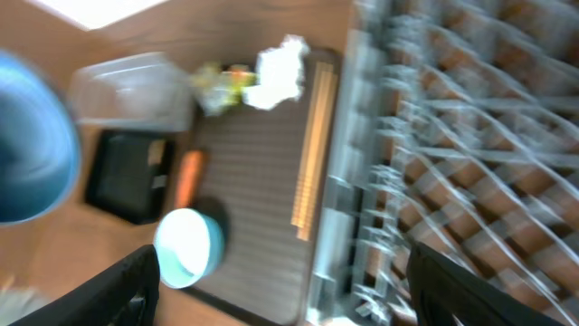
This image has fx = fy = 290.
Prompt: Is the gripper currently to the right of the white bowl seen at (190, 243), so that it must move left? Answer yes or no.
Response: Yes

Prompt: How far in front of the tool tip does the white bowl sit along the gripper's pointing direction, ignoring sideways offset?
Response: 32.1 centimeters

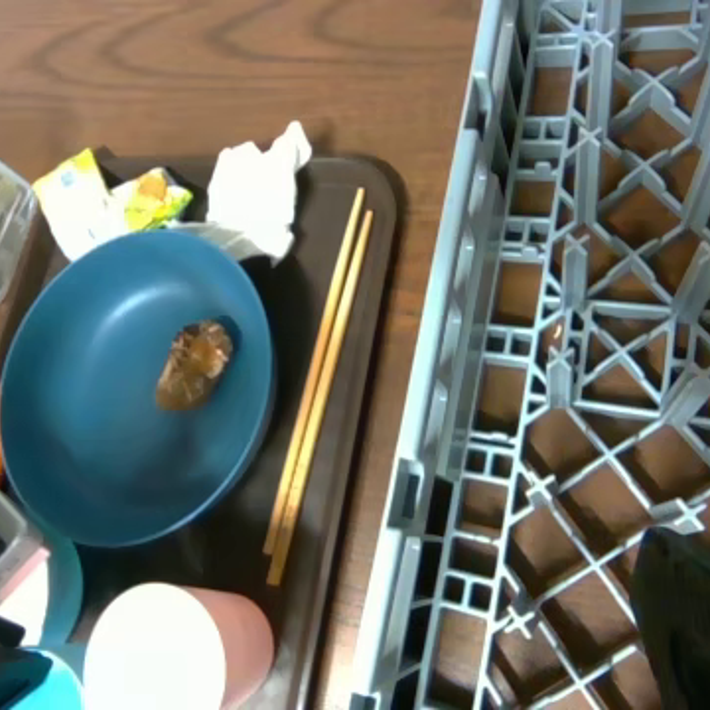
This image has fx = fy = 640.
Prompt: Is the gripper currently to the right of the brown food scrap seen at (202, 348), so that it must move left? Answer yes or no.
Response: Yes

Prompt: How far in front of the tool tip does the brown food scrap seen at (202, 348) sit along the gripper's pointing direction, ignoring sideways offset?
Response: 30.5 centimeters

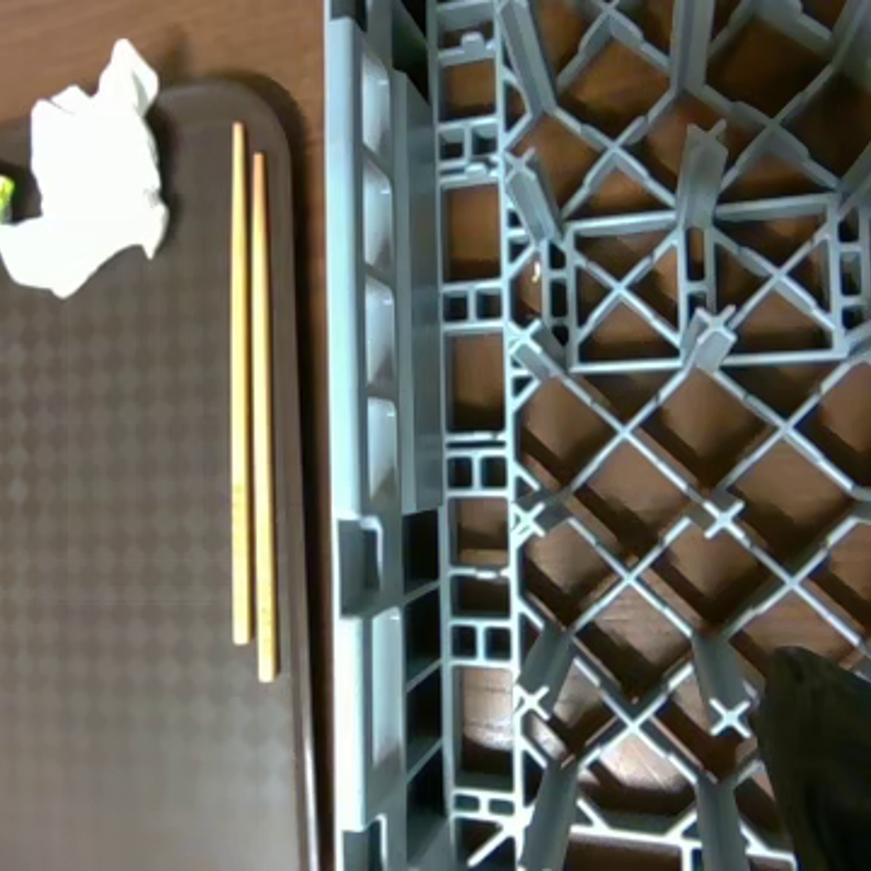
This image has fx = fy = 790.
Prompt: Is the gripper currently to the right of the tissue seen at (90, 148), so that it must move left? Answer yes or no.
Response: Yes

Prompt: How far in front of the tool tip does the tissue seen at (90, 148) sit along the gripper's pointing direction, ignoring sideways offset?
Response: 31.9 centimeters

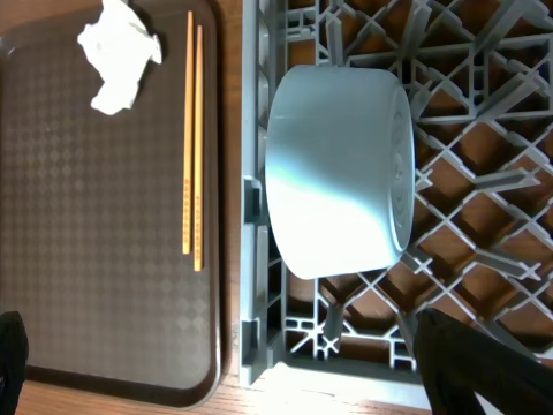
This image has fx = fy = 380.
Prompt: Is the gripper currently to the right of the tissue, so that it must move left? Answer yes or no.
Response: Yes

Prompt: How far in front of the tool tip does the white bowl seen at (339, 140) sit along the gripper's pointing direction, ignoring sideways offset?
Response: 8.2 centimeters

